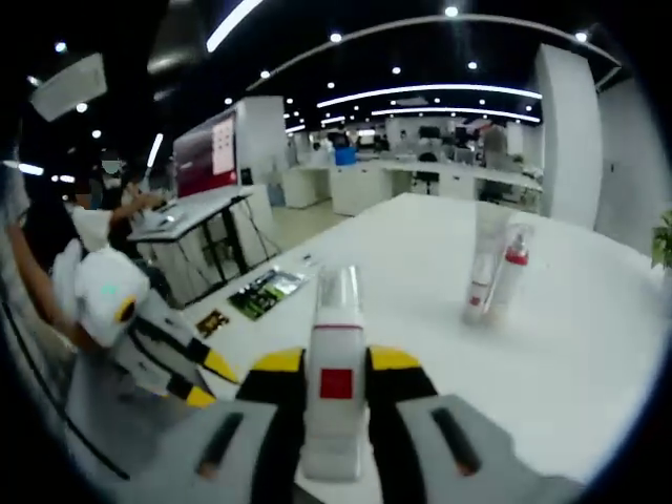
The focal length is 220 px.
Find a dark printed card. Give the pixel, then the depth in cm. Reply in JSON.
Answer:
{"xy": [265, 294], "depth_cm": 43.2}

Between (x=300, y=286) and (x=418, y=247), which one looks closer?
(x=300, y=286)

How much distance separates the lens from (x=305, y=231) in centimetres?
280.3

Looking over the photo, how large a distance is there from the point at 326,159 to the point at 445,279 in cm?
340.2

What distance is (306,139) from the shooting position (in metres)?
4.995

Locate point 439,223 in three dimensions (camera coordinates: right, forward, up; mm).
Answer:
(351, 692, 94)

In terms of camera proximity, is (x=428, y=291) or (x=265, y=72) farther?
(x=265, y=72)

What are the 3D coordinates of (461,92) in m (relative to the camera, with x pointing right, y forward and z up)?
(3.181, 3.843, 4.028)

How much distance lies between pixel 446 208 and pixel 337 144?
4.555 meters

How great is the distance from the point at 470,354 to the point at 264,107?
16.915 feet

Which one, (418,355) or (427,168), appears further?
(427,168)

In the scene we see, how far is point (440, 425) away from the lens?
4.6 cm

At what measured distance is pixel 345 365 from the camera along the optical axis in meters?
0.093

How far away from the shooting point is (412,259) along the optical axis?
499mm

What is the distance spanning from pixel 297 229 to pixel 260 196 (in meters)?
0.970

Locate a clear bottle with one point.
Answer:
(336,391)

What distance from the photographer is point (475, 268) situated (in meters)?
0.271

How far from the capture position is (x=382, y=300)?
38.3 centimetres

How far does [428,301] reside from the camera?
361 millimetres
